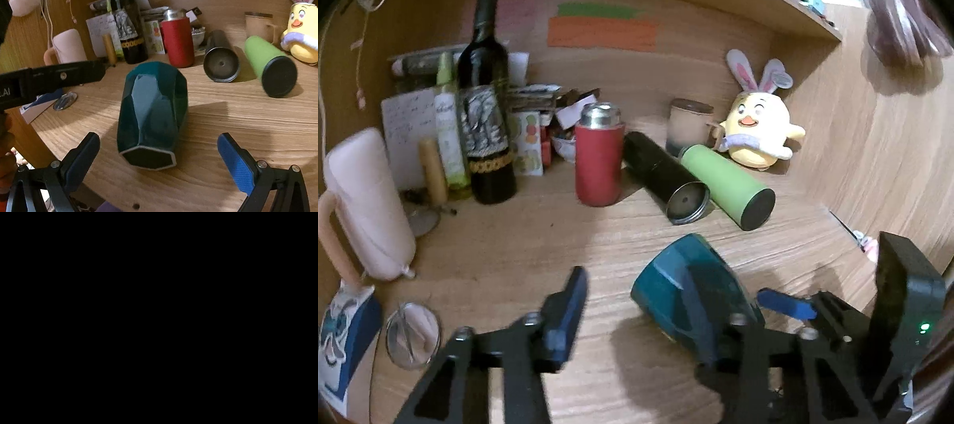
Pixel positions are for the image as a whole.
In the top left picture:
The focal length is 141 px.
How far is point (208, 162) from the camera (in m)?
0.11
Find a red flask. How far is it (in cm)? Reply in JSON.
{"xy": [179, 44], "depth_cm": 27.6}
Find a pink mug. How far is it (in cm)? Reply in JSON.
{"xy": [69, 48], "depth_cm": 29.7}
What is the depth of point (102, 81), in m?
0.34
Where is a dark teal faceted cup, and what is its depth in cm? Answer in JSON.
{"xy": [154, 112], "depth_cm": 10.4}
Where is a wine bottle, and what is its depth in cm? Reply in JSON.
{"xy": [126, 21], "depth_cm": 32.8}
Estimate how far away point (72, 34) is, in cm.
29.6
